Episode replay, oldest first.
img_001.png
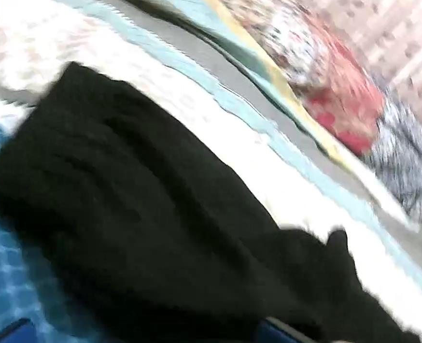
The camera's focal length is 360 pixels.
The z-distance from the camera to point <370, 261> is 56 centimetres.
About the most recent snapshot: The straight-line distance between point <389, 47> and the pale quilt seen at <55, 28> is 145 centimetres.
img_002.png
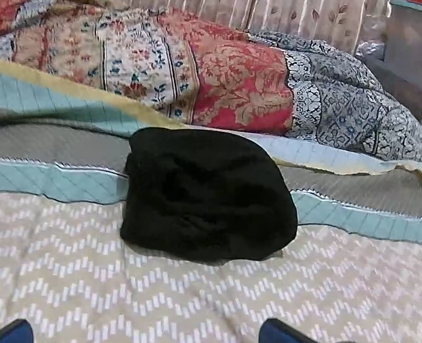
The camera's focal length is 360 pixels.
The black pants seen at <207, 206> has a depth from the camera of 40 centimetres.
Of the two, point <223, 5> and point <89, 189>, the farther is point <223, 5>.
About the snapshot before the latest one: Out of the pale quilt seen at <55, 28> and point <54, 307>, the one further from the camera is the pale quilt seen at <55, 28>.
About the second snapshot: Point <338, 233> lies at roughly 50 centimetres from the camera.
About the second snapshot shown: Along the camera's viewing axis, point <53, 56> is 64 centimetres out.
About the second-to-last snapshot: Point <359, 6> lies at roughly 130 centimetres from the camera.
